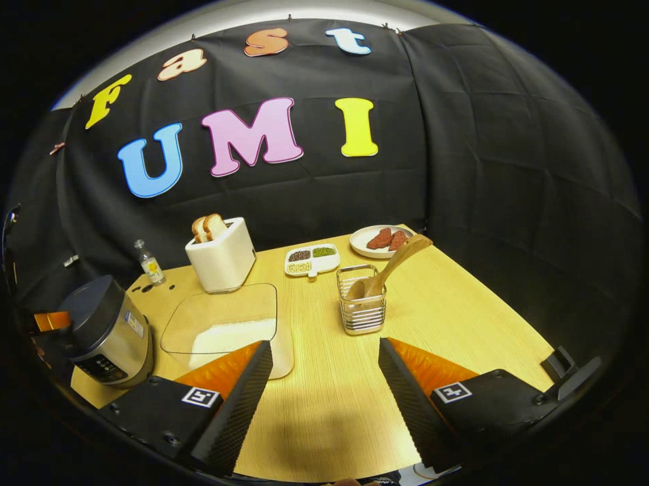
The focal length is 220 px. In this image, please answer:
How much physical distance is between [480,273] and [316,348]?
94.9cm

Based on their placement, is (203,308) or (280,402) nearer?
(280,402)

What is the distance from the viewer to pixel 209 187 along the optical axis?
756 mm

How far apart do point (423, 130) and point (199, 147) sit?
1053mm

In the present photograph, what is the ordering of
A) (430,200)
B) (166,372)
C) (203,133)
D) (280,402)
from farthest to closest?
(430,200)
(203,133)
(166,372)
(280,402)

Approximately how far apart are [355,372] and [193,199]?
0.869 metres

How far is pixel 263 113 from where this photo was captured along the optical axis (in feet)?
2.287

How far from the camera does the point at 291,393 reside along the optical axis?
0.259 m

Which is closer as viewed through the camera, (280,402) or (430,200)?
(280,402)

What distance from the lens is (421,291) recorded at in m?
0.449

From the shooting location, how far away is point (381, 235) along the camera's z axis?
0.709 metres

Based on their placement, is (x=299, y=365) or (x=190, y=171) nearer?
(x=299, y=365)

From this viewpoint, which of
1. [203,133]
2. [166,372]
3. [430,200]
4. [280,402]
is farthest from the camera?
[430,200]

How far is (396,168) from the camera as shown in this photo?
0.927 m

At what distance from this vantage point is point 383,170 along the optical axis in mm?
915

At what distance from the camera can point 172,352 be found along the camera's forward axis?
0.778 feet

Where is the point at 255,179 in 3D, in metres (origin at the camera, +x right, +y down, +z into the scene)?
(-0.272, -0.287, 0.792)

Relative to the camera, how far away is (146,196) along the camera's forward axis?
26.60 inches

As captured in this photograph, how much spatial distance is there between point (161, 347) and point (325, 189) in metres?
0.829

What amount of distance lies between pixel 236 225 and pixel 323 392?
0.544 m

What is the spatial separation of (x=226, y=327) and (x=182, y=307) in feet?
0.407

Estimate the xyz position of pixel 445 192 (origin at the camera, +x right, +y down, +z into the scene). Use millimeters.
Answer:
(597, -286, 928)

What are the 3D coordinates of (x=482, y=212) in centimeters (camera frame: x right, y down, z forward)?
(72.5, -16.2, 79.3)
